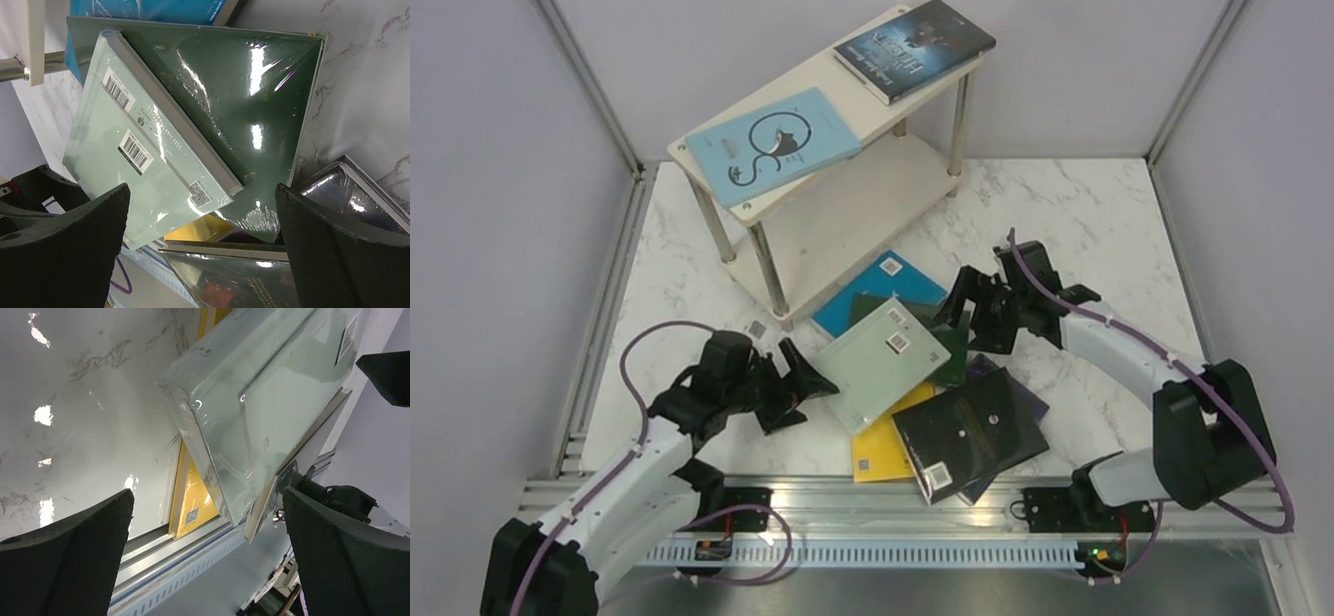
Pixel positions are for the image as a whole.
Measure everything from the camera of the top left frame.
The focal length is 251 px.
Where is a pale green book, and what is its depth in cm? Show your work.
Position in the image: (129, 160)
Edge pixels: (83, 88), (190, 222)
Size in the image = √((190 - 83)² + (222 - 88)²) = 171 px
True size ≈ 14.7 cm
Depth = focal length · true size / size in the image = 251 · 14.7 / 171 = 21.6 cm
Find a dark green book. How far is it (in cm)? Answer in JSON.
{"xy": [243, 109], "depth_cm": 15.6}
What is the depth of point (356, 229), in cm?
8.1
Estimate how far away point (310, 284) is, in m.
0.099
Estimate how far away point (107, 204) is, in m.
0.115
